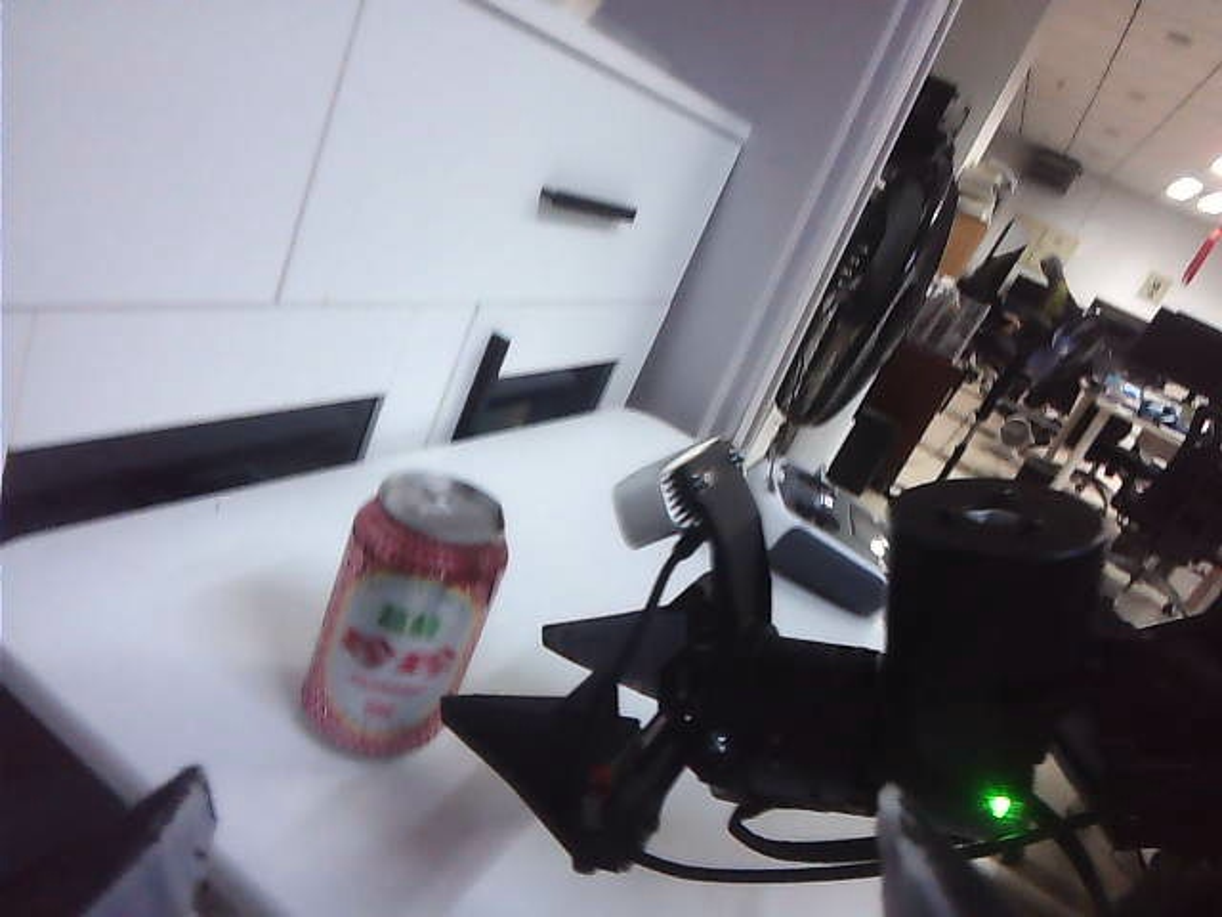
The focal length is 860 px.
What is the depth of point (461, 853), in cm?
34.8
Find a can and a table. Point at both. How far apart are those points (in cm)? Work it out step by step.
Can: at (405, 614), depth ≈ 33.5 cm
Table: at (170, 629), depth ≈ 39.3 cm
Offset across the image ≈ 12.1 cm
Depth offset = 39.3 - 33.5 = 5.8 cm
Straight-line distance = √(offset across the image² + depth offset²) = √(12.1² + 5.8²) = 13.4 cm
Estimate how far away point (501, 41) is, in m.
0.513
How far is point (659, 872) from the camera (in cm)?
37.3
